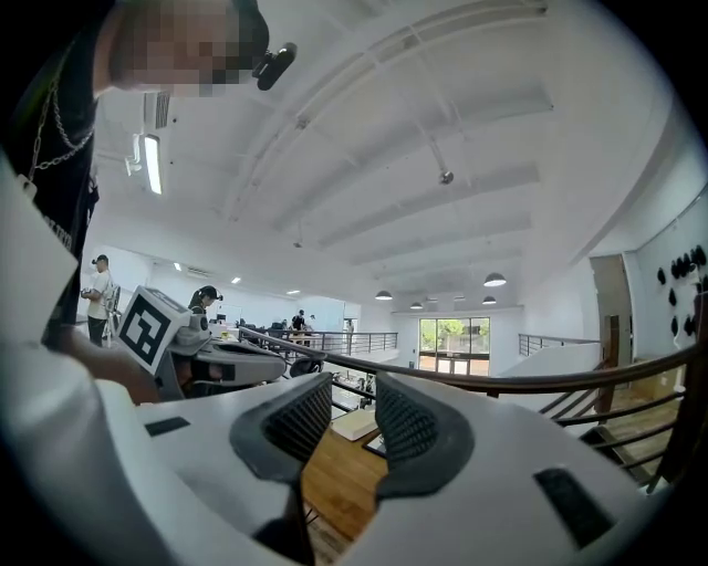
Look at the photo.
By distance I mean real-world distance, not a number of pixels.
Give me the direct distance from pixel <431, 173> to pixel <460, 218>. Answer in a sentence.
Measured point to point, pixel <431, 173> and pixel <460, 218> are 1506 millimetres apart.

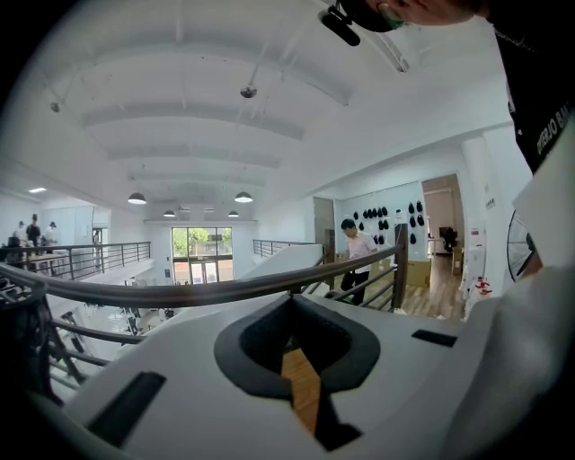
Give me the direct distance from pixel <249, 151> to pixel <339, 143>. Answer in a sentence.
Measured point to point, pixel <249, 151> and pixel <339, 143> are 2600 millimetres apart.

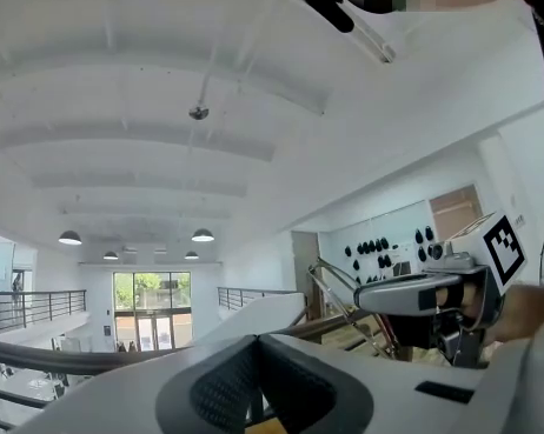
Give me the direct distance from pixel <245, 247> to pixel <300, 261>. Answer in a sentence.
Measured point to point, pixel <245, 247> and pixel <300, 261> are 1718 millimetres apart.

